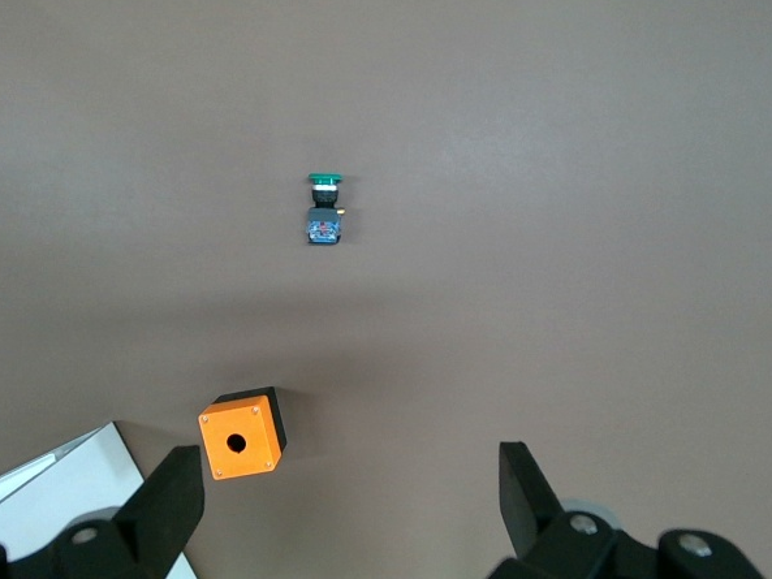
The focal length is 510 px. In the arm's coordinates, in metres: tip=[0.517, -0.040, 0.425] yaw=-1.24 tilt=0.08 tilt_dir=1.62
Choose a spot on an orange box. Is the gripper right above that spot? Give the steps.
Orange box: pixel (244, 435)
Where the gripper would land: (398, 284)
Error right in the image ≈ -0.171 m
Error up in the image ≈ -0.160 m
Image right, in the arm's axes = (cos(yaw), sin(yaw)) = (cos(-1.24), sin(-1.24)) = (0.325, -0.946)
Image up, in the arm's axes = (-sin(yaw), cos(yaw)) = (0.946, 0.325)
Move = error right × image right + error up × image up = -0.171 × (0.325, -0.946) + (-0.160) × (0.946, 0.325) = (-0.207, 0.110) m
New position = tip + move = (0.517, -0.040) + (-0.207, 0.110) = (0.310, 0.070) m
Length of the move = √((-0.207)² + 0.110²) = 0.234 m
Lined up (within 0.02 m)? 0.234 ≥ 0.02, so no
